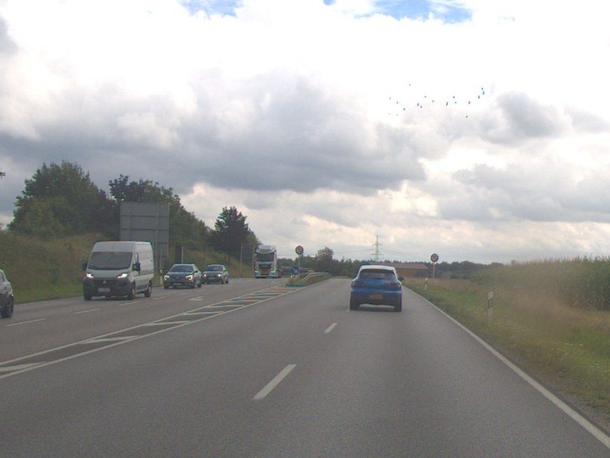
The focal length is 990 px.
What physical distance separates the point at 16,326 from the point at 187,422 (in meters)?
17.7

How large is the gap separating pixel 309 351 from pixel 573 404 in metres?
7.43

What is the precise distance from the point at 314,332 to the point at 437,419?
13418mm

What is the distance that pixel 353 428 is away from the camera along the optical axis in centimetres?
954

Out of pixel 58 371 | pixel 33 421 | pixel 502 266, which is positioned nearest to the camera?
pixel 33 421

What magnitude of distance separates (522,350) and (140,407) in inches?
408

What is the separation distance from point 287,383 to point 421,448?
492cm

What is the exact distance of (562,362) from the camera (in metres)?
16.7

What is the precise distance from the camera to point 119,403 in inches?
451

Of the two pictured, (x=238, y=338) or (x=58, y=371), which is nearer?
(x=58, y=371)

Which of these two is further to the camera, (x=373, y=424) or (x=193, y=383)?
(x=193, y=383)

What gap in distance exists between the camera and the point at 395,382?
1339cm

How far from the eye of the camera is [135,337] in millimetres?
21553

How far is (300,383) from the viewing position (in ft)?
43.3

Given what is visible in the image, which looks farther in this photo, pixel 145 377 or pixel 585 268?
pixel 585 268

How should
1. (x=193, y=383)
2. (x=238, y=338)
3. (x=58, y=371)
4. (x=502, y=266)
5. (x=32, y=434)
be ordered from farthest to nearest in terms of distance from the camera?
(x=502, y=266) → (x=238, y=338) → (x=58, y=371) → (x=193, y=383) → (x=32, y=434)

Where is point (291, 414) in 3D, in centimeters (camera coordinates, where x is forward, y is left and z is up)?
(1037, 14, -185)

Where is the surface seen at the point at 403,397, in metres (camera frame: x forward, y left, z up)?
(11.77, -1.19, -1.93)

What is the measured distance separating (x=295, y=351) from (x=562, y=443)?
9.69 metres

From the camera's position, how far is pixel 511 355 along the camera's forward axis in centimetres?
1845

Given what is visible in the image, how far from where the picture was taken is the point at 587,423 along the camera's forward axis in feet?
32.2

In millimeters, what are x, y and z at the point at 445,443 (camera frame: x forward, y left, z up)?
(8688, -1250, -1823)

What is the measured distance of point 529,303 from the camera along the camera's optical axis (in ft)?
129
